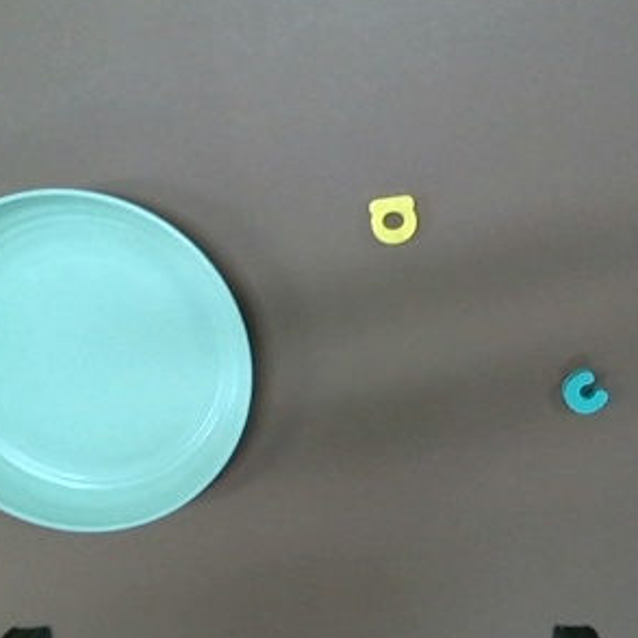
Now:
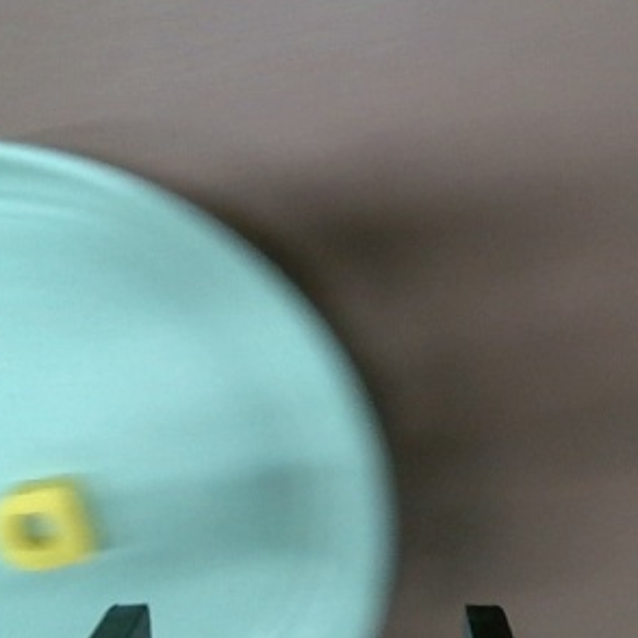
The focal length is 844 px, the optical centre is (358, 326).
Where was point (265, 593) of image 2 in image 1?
[201, 405]
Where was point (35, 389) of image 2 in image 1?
[92, 303]
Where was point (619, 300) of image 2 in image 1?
[365, 260]
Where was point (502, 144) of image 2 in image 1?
[304, 187]
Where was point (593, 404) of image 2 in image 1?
[358, 311]
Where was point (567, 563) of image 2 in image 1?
[353, 394]
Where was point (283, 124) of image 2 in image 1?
[204, 180]
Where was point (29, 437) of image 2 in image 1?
[89, 327]
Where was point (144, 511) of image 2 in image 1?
[143, 364]
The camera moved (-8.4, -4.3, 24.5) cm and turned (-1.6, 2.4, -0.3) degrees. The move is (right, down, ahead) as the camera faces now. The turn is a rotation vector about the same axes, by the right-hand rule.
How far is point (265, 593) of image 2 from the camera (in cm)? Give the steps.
Same point in image 1: (201, 405)
Lens distortion: small
Without the rotation = (201, 405) rotated by (1.6, -2.4, 0.3) degrees = (164, 381)
Shift in y = 381 - 593 = -212 px
Pixels from centre = 381 - 326 = 55 px
Depth = (focal length · move down - pixels from centre · move ahead) / shift = (844 · (-4.3) - 55 · 24.5) / (-212) = (-3629.2 - 1347.5) / (-212) = -4976.7 / (-212) = 23.5 cm
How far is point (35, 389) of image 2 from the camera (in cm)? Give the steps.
Same point in image 1: (92, 303)
Lens distortion: small
Without the rotation = (92, 303) rotated by (1.6, -2.4, 0.3) degrees = (52, 277)
Shift in y = 277 - 389 = -112 px
Pixels from centre = 277 - 326 = -49 px
Depth = (focal length · move down - pixels from centre · move ahead) / shift = (844 · (-4.3) - (-49) · 24.5) / (-112) = (-3629.2 - (-1200.5)) / (-112) = -2428.7 / (-112) = 21.7 cm
